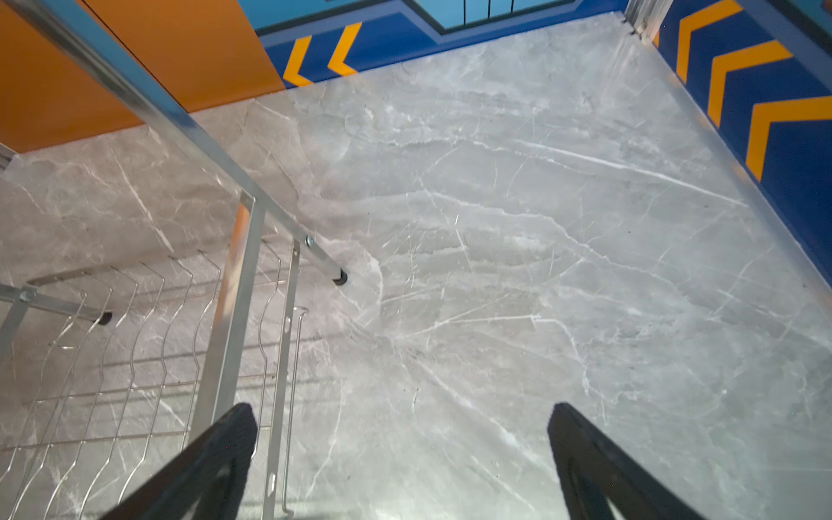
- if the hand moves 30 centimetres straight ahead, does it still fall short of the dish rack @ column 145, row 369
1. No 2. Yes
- 1.
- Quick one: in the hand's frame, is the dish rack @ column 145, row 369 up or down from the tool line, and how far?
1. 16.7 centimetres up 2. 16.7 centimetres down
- 2.
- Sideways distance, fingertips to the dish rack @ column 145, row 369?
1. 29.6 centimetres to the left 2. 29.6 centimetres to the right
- 1.
